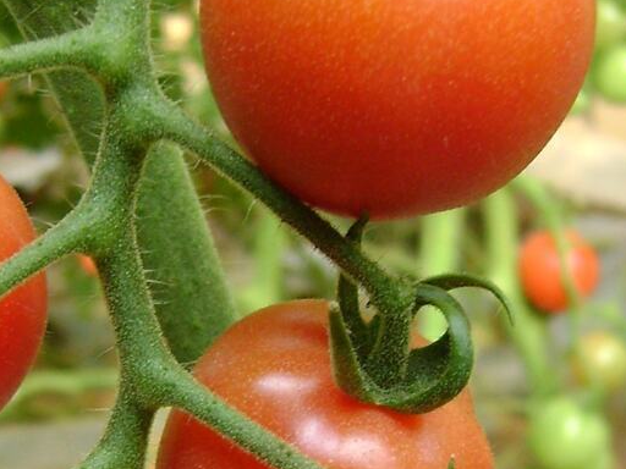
How distant is the surface at (x=327, y=27) from the ripe red tomato near (x=391, y=33), in mm? Answer: 6
What is the Euclidean distance between the surface at (x=295, y=27) and the surface at (x=340, y=392), in mm? Answer: 39
The surface at (x=295, y=27): more than 330 mm from the lens or not? Answer: no
Tell me how far into the scene the surface at (x=340, y=392) sits, measured from the camera. I need it in mm. Answer: 236
Report the depth value at the ripe red tomato near (x=391, y=33). I need it in mm. Answer: 213
